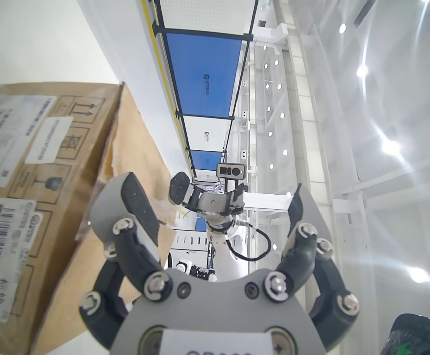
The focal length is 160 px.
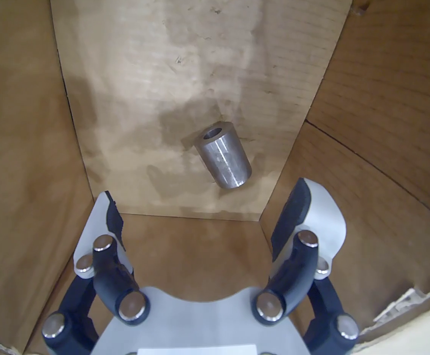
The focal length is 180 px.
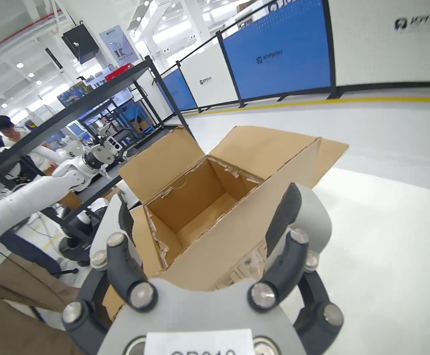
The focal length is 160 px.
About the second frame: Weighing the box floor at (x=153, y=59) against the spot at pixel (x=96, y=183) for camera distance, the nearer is the box floor at (x=153, y=59).
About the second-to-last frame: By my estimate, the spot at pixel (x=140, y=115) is 0.17 m from the camera.
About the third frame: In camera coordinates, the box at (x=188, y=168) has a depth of 0.47 m.
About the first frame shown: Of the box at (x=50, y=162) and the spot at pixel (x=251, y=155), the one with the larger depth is the spot at pixel (x=251, y=155).
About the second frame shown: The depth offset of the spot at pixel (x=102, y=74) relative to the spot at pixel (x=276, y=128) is -0.05 m.
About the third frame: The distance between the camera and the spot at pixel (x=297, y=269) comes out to 0.07 m.
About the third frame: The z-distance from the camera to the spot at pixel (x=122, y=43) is 2.77 m.
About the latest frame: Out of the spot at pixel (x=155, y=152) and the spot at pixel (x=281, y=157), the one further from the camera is the spot at pixel (x=155, y=152).
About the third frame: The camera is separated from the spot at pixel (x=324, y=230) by 0.08 m.
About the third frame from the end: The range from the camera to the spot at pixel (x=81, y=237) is 0.12 m.
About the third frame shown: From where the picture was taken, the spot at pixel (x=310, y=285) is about 0.08 m away.
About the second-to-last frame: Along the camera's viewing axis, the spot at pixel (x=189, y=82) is 0.15 m out.
